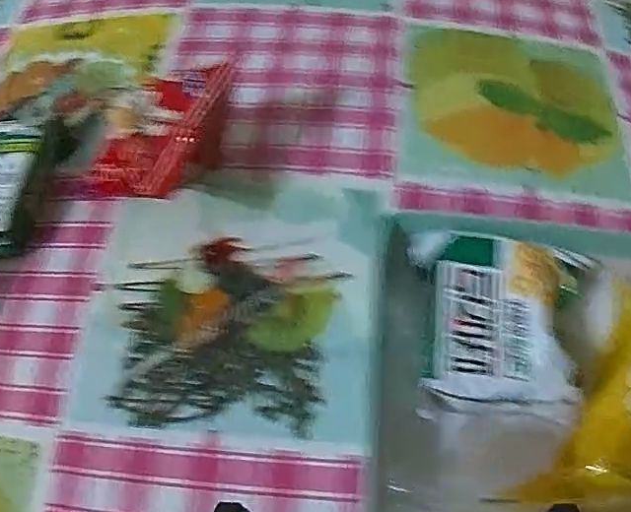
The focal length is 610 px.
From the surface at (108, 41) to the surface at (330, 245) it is 196 millimeters.
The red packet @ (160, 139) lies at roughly 236 millimeters from the camera.
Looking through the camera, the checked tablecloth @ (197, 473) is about 200 millimeters away.
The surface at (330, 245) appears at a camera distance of 254 millimeters.
